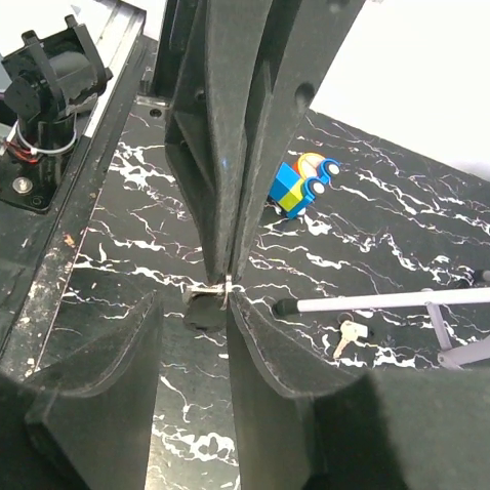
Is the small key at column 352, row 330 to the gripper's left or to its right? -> Right, I think.
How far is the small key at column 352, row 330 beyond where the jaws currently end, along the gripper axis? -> Looks like 16.3 cm.
